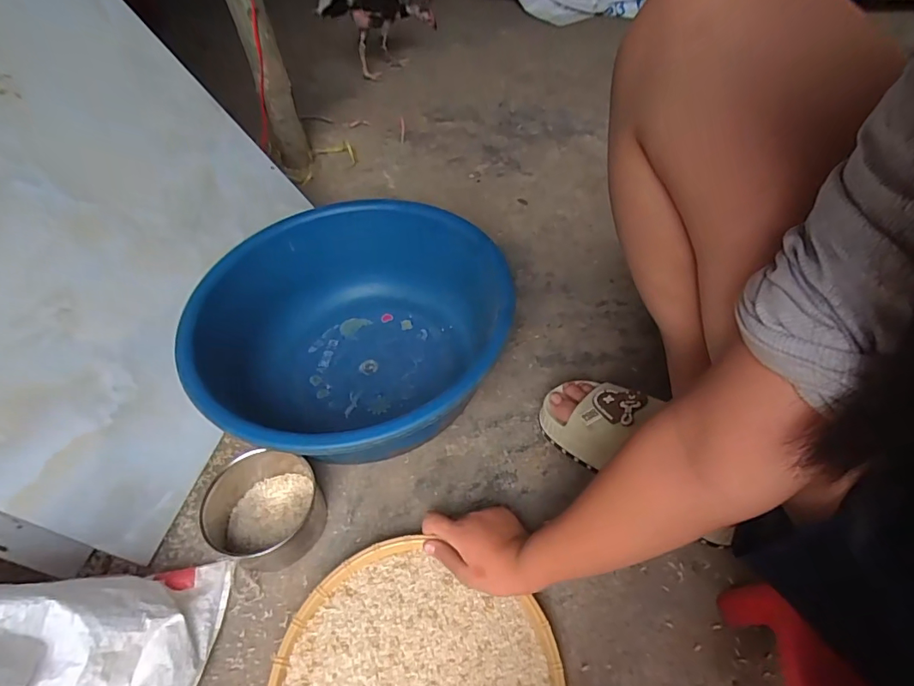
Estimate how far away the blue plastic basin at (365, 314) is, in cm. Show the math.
Endpoints: (176, 331), (510, 331)
Real size ≈ 44.4 cm
Size in the image = 510 - 176 = 334 px
Focal length ≈ 490 px
Distance = focal length * real size / size in the image = 490 * 44.4 / 334 = 65.1 cm
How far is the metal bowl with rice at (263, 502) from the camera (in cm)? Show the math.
Endpoints: (200, 509), (327, 509)
Real size ≈ 14.6 cm
Size in the image = 327 - 200 = 127 px
Distance = focal length * real size / size in the image = 490 * 14.6 / 127 = 56.3 cm
